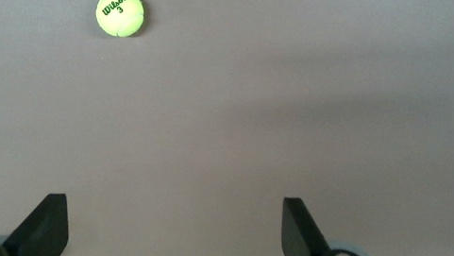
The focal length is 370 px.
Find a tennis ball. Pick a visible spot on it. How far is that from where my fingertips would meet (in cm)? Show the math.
Where the fingertips would meet: at (175, 218), depth ≈ 16.4 cm
Tennis ball: at (121, 11), depth ≈ 51.8 cm
Forward = object depth - fingertip depth = 51.8 - 16.4 = 35.4 cm
Right of the fingertips ≈ -9.9 cm
Down from the fingertips ≈ -15.8 cm
Straight-line distance = sqrt(forward^2 + right^2 + down^2) = sqrt(35.4^2 + (-9.9)^2 + (-15.8)^2) = 40.0 cm
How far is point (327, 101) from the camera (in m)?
0.600
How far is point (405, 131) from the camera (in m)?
0.610
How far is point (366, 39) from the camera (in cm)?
58.5
